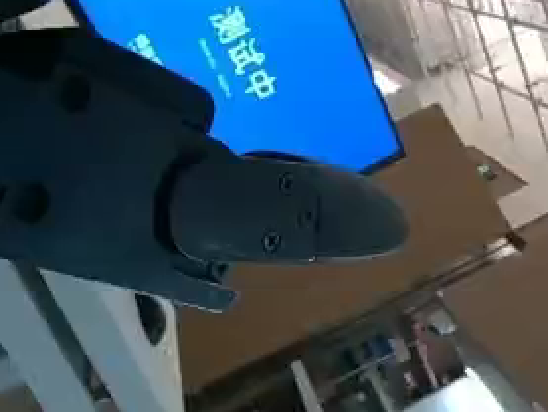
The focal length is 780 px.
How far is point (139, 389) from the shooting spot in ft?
3.568

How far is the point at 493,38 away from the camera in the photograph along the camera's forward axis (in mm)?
4963

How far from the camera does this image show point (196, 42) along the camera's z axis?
1124 mm

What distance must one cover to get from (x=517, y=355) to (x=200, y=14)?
1950 mm

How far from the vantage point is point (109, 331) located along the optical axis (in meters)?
1.043

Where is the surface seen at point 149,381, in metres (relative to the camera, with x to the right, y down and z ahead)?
(-0.162, 0.229, 1.095)

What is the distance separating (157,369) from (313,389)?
2164 millimetres

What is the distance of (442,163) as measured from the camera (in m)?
3.304

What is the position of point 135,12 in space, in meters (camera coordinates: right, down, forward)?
(-0.193, -0.271, 1.091)

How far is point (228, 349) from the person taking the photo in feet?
10.690

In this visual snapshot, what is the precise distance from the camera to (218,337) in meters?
3.255

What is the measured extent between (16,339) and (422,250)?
2.451 metres

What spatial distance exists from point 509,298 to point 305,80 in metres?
1.997

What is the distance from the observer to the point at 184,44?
3.681 ft

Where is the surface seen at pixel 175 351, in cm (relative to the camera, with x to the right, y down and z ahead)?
(-15.7, 23.3, 133.4)

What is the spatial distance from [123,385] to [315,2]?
0.593m

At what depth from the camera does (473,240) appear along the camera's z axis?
3.315m

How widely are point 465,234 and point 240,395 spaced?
1.139 meters
